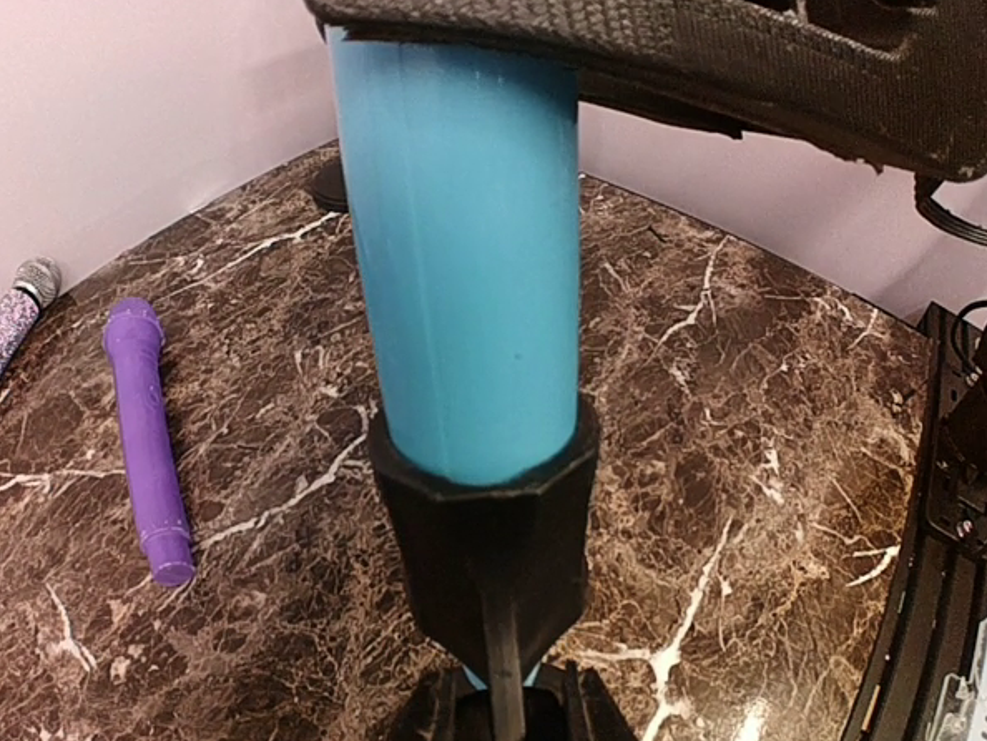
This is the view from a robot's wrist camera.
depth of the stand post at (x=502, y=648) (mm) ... 88
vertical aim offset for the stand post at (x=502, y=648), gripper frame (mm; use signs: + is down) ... -13
